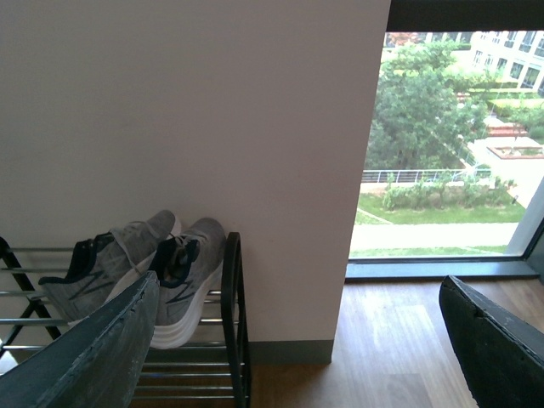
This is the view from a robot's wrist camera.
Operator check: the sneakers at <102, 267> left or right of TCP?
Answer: Left
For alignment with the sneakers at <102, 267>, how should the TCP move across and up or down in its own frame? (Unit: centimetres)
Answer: 24 cm to the left and 23 cm down
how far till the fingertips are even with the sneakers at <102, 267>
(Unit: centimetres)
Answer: ~28 cm
